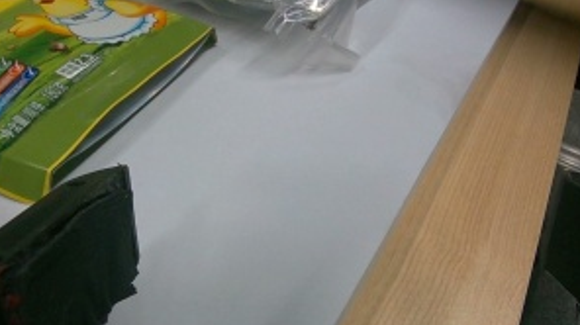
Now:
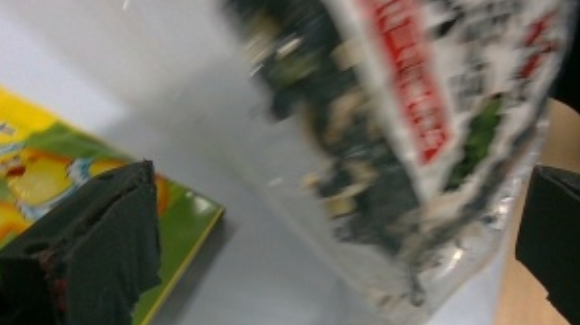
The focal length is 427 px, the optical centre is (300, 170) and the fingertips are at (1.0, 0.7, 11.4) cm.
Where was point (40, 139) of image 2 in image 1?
out of view
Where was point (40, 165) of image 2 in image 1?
out of view
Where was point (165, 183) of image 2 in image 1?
[163, 12]
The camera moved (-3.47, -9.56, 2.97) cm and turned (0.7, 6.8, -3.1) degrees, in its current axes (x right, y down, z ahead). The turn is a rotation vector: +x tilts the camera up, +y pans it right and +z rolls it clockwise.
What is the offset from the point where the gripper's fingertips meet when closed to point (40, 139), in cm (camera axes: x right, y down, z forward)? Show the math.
Same point in image 1: out of view, so can't triangulate
Depth by eye ≈ 19.7 cm
Right of the camera = (x − centre x) × depth ÷ focal length = (40 − 300) × 19.7 ÷ 427 = -12.0 cm
Down from the camera = (y − centre y) × depth ÷ focal length = (139 − 170) × 19.7 ÷ 427 = -1.4 cm
Offset = (right, down, depth) − fingertips = (-12.0, -1.4, 19.7) − (1.0, 0.7, 11.4) = (-13.0, -2.1, 8.3) cm
Would closing now pinch that exact spot? no
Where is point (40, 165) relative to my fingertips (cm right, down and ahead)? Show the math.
Same point in image 1: out of view, so can't triangulate
Depth by eye ≈ 18.3 cm
Right of the camera = (x − centre x) × depth ÷ focal length = (40 − 300) × 18.3 ÷ 427 = -11.1 cm
Down from the camera = (y − centre y) × depth ÷ focal length = (165 − 170) × 18.3 ÷ 427 = -0.2 cm
Offset = (right, down, depth) − fingertips = (-11.1, -0.2, 18.3) − (1.0, 0.7, 11.4) = (-12.1, -0.9, 6.9) cm
Would closing now pinch that exact spot? no
